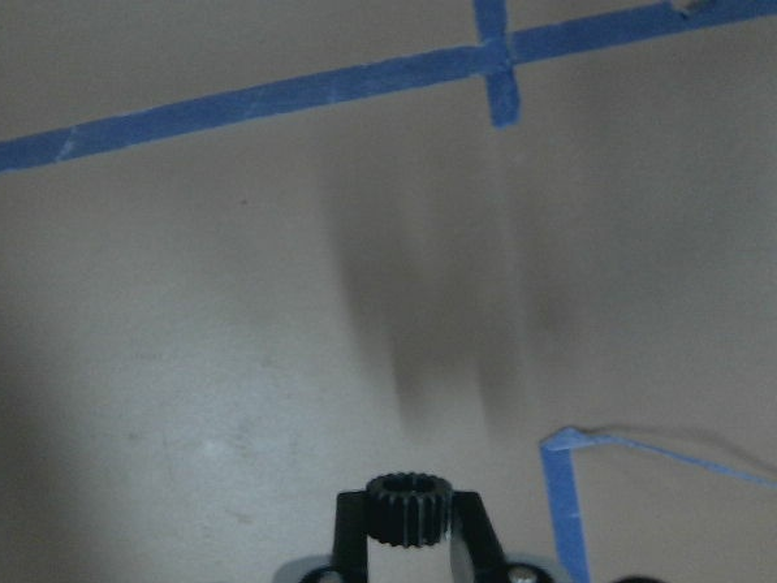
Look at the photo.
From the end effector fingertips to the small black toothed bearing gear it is 1.6cm.
